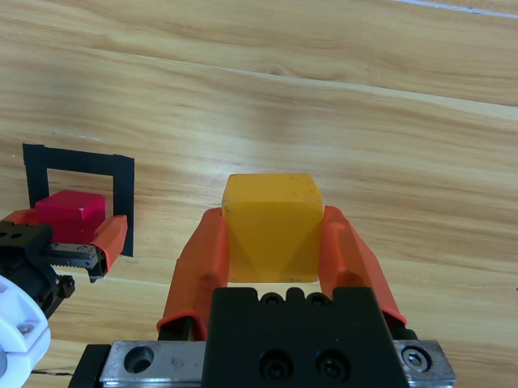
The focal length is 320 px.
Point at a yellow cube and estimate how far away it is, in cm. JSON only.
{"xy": [272, 210], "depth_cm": 12.7}
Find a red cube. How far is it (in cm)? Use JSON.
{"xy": [74, 213], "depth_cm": 26.2}
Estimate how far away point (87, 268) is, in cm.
23.5
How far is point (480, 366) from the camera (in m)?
0.359
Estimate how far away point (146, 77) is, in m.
0.265
